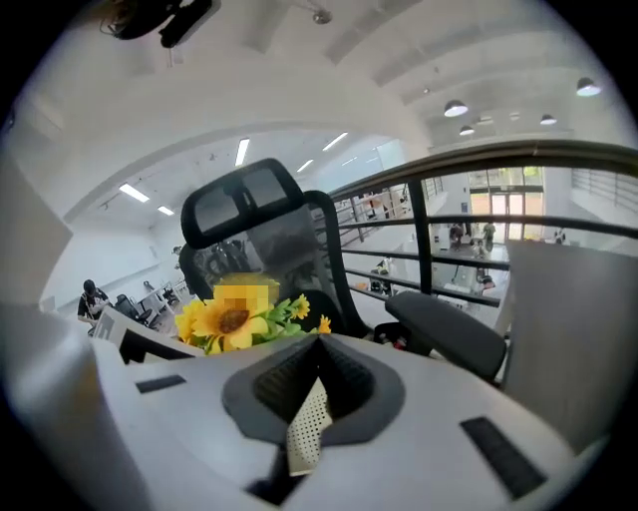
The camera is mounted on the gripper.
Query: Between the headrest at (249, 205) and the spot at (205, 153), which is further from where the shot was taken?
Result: Measured from the camera, the farther of the spot at (205, 153) and the headrest at (249, 205) is the spot at (205, 153).
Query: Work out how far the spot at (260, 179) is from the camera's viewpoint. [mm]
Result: Measured from the camera, the spot at (260, 179) is 380 mm away.
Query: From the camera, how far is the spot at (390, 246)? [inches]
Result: The estimated depth of the spot at (390, 246) from the camera is 108.1 in.
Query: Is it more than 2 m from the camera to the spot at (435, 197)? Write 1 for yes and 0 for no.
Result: 1
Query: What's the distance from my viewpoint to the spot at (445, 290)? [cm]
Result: The distance between the lens and the spot at (445, 290) is 59.2 cm.
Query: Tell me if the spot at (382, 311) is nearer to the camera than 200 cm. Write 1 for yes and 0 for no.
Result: 1
